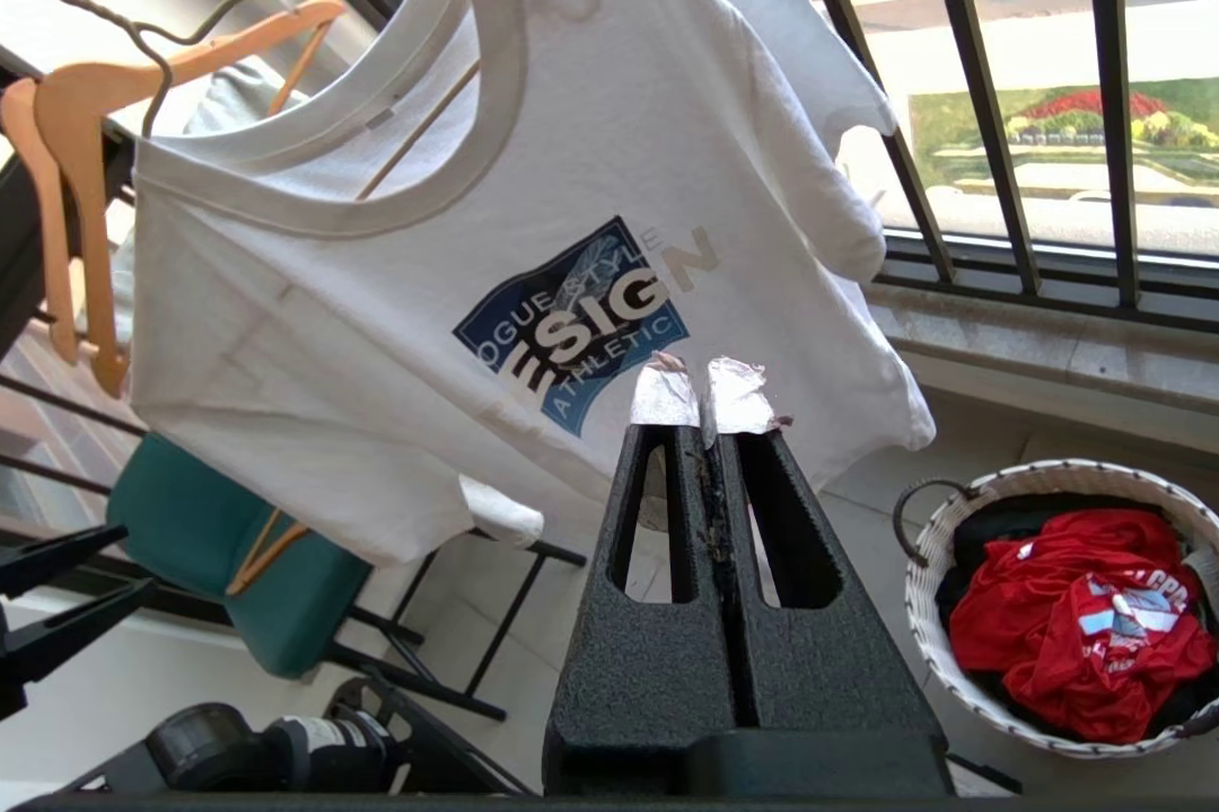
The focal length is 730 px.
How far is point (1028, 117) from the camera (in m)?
0.93
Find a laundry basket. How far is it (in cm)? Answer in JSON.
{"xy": [923, 630], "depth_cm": 97.0}
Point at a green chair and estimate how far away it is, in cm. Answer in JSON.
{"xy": [226, 565], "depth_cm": 133.2}
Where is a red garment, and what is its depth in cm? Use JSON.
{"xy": [1081, 619], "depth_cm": 84.1}
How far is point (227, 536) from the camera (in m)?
1.34
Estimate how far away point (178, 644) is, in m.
1.45
